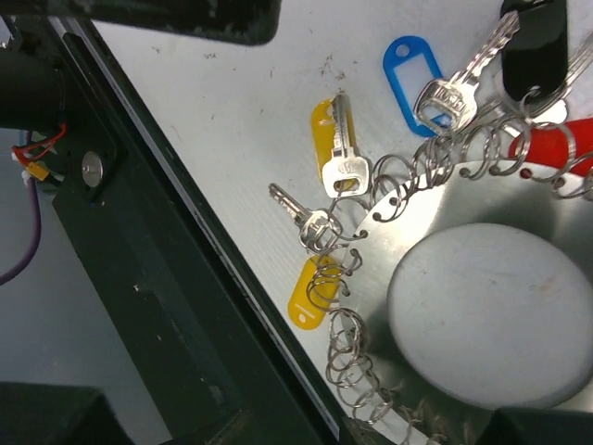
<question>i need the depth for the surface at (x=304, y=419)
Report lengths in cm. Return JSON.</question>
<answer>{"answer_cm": 22.1}</answer>
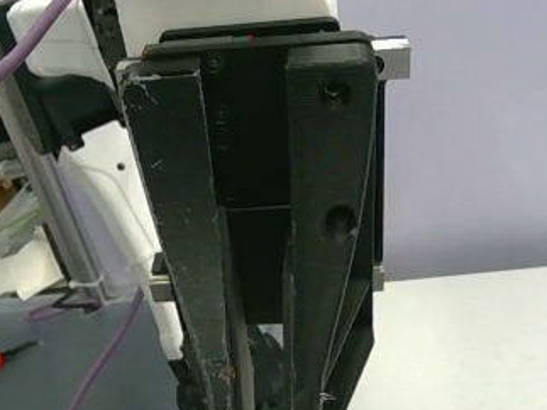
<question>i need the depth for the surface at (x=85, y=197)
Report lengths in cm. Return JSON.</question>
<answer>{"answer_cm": 83.2}</answer>
